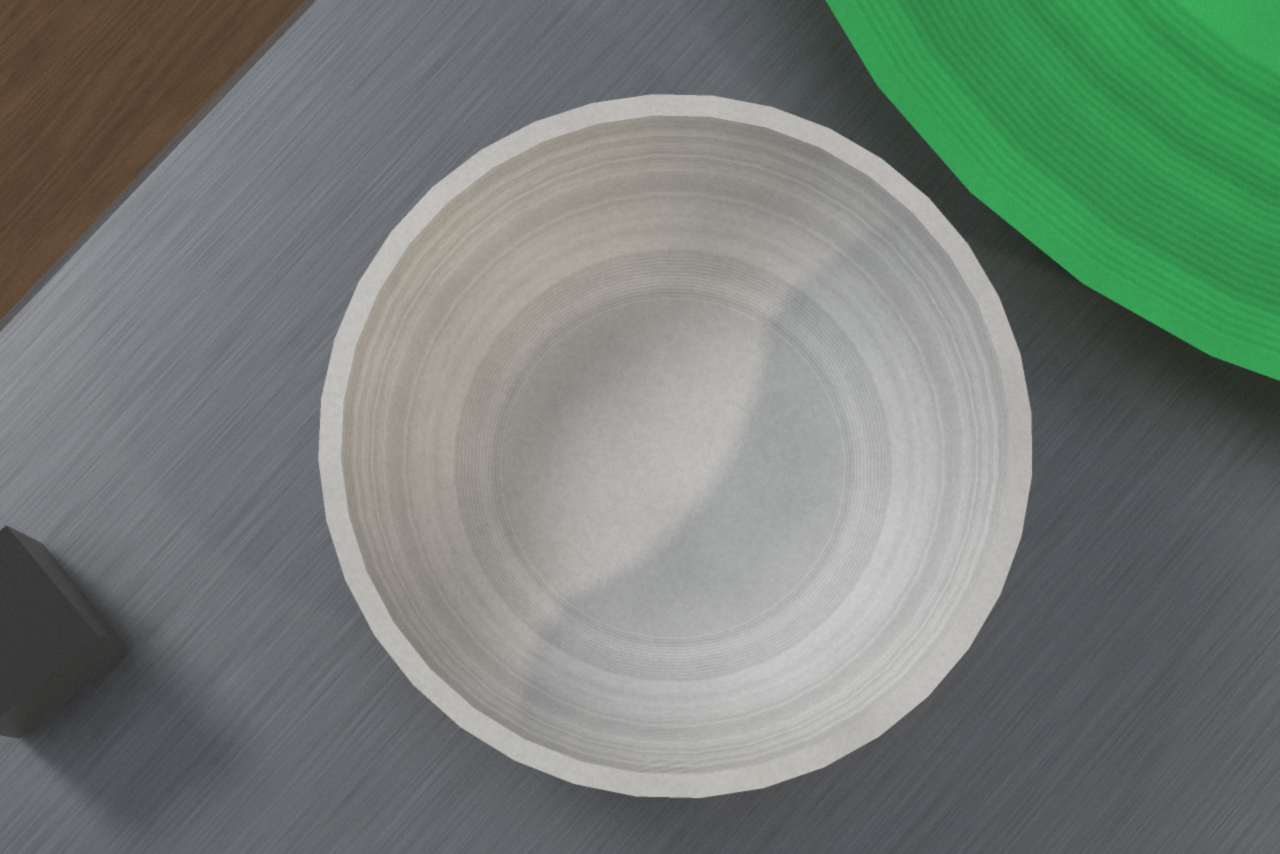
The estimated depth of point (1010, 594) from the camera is 0.34 m.
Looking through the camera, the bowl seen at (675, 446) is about 0.34 m away.
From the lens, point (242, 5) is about 1.32 m away.
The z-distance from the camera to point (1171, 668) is 0.34 m.
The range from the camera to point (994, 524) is 0.31 m.
